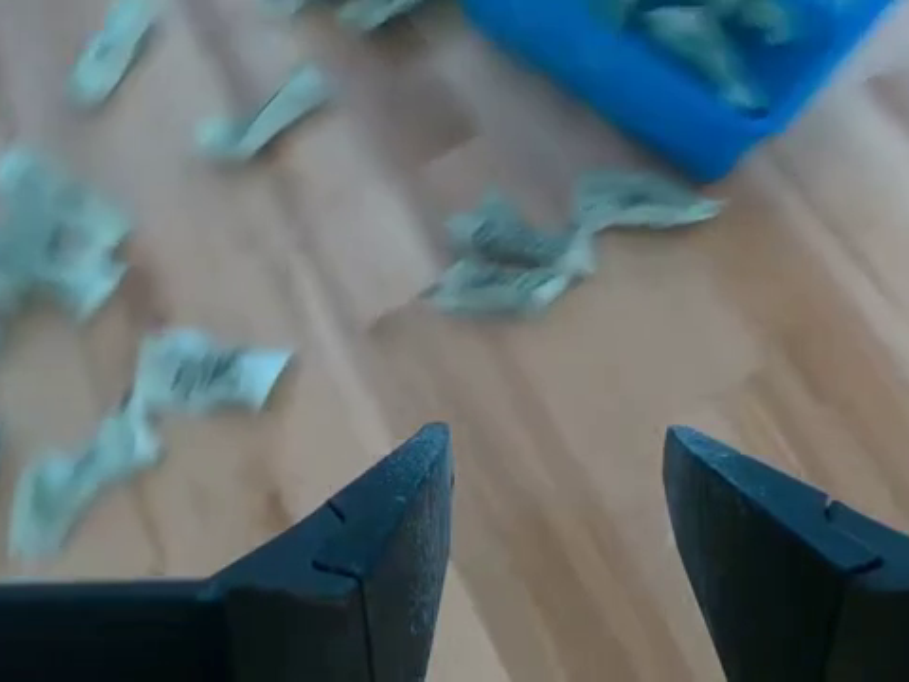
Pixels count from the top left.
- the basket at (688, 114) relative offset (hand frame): right by 5.1 centimetres, up by 5.5 centimetres, forward by 12.8 centimetres
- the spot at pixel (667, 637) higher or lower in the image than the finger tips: lower
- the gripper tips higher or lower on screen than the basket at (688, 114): lower
